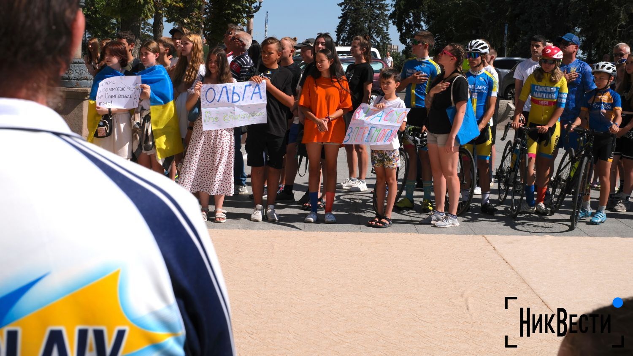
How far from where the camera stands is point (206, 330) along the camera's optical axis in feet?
3.72

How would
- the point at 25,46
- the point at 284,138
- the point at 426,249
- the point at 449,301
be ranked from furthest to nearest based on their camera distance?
the point at 284,138 > the point at 426,249 > the point at 449,301 > the point at 25,46

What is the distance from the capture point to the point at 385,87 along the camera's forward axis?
731cm

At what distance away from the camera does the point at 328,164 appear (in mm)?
7312

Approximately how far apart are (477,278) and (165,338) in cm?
457

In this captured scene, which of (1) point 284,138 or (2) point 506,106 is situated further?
(2) point 506,106

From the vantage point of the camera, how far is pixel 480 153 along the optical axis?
324 inches

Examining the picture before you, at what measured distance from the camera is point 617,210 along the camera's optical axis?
8.39m

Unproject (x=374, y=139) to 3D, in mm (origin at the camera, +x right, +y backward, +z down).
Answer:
(627, -7168, -418)

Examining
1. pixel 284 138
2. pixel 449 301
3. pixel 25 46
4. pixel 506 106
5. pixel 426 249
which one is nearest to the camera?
pixel 25 46

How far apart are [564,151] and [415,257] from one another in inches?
334

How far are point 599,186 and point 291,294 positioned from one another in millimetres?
6961

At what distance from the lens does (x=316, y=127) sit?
720cm

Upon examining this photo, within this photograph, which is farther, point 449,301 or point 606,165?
point 606,165

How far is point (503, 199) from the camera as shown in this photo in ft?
27.7

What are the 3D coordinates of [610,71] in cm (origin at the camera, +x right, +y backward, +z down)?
(338, -758, -123)

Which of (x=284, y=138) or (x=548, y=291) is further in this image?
(x=284, y=138)

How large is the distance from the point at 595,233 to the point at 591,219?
529 mm

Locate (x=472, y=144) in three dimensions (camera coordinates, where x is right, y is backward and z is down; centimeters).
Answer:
(189, -802, -41)

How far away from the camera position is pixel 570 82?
8.31 m

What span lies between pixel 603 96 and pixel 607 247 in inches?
81.2

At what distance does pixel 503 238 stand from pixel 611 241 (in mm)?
1111

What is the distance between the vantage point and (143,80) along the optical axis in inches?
287
